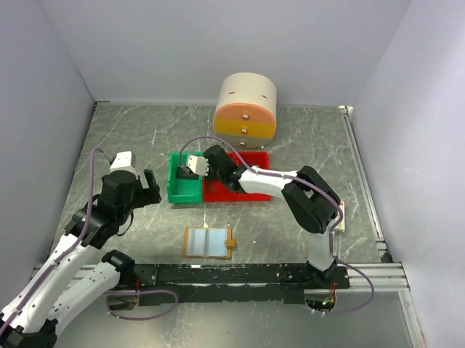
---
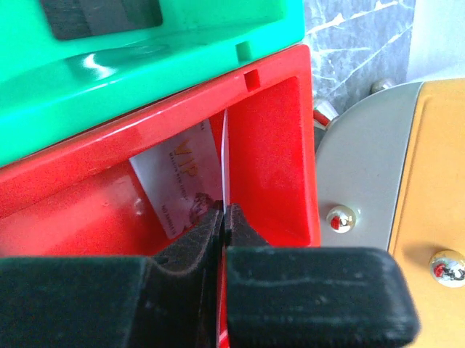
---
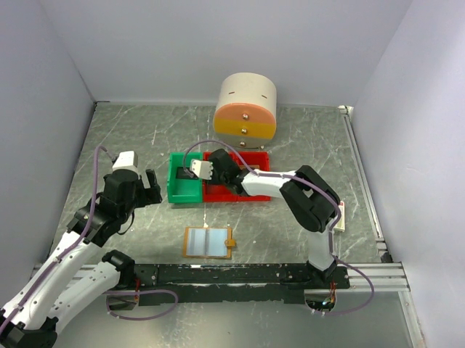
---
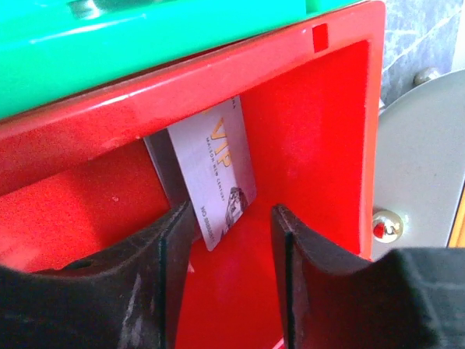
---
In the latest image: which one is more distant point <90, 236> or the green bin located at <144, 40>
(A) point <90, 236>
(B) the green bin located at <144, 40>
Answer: A
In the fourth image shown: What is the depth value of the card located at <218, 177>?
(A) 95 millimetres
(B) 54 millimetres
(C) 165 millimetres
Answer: C
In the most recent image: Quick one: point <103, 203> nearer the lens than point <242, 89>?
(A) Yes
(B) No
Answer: B
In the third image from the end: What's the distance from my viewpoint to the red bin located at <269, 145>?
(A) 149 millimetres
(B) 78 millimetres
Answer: A
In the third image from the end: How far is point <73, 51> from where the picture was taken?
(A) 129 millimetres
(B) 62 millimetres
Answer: A
